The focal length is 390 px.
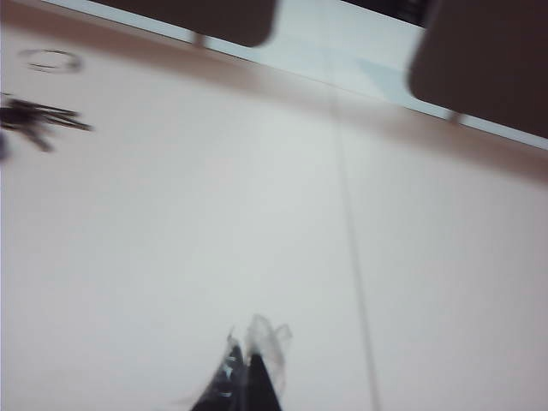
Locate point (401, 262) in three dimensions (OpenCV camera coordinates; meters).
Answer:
(0.098, 0.046, 0.320)

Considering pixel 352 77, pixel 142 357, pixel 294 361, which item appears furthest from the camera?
pixel 352 77

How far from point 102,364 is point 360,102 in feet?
1.61

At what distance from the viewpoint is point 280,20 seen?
0.81 metres

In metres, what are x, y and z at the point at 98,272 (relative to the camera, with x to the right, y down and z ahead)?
(-0.111, 0.040, 0.237)

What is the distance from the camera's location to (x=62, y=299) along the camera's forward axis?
21.8cm

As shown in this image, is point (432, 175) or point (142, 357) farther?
point (432, 175)

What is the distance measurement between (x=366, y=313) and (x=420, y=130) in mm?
364

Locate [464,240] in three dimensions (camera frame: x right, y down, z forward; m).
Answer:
(0.173, 0.032, 0.369)

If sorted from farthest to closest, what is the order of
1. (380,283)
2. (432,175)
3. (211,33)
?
1. (211,33)
2. (432,175)
3. (380,283)

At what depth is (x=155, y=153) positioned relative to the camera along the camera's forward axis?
1.131 ft

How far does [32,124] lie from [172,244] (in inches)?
6.94

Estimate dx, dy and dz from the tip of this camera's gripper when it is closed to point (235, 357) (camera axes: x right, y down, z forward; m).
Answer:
(-0.017, 0.046, 0.123)

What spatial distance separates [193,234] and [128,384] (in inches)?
4.45

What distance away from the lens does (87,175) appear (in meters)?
0.30

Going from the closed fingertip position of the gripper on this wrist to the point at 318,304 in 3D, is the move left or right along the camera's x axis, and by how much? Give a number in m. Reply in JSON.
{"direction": "right", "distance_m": 0.035}

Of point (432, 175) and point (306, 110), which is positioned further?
point (306, 110)

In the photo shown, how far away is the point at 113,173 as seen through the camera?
0.31m

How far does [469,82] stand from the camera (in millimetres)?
565

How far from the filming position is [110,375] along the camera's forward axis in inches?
7.64

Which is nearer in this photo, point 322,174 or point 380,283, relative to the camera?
point 380,283

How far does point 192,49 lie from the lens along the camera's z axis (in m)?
0.56

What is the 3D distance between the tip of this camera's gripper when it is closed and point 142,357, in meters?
0.13

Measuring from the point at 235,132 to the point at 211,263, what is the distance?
0.19 m

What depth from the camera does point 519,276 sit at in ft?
1.14

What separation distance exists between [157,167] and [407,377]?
0.25 meters

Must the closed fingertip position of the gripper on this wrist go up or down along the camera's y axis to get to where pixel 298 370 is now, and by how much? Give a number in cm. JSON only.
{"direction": "down", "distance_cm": 5.6}
